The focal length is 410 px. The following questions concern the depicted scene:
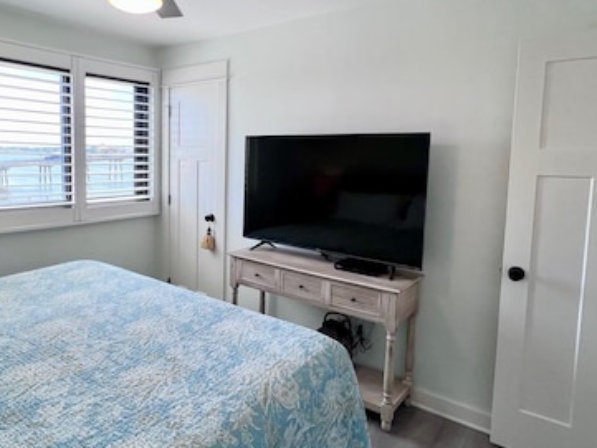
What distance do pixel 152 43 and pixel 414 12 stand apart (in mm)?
2252

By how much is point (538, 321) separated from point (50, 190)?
128 inches

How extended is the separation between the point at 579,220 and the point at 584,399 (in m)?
0.84

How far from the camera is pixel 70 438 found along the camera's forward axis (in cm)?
109

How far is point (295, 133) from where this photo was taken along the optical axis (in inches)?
118

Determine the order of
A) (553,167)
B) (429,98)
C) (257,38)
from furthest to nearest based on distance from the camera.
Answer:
(257,38) > (429,98) > (553,167)

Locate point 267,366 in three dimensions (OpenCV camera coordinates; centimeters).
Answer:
(-13, 50, 153)

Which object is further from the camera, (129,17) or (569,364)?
(129,17)

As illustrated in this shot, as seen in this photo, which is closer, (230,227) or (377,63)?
(377,63)

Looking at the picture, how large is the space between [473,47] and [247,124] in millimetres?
1623

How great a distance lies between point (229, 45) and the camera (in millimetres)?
3221

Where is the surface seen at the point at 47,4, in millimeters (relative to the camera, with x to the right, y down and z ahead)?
(-1685, -1472, 2463)

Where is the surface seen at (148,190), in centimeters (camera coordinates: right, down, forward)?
(-145, -32, 377)

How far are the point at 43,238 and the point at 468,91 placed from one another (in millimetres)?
3123

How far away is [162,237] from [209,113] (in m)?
1.32

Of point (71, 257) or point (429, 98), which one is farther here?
point (71, 257)

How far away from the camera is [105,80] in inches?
128

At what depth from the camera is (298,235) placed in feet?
9.32

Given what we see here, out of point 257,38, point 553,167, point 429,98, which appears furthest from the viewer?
point 257,38

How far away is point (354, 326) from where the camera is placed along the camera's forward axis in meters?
2.90

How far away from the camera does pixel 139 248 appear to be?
378 centimetres

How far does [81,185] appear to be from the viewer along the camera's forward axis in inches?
125

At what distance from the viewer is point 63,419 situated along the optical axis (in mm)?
1166
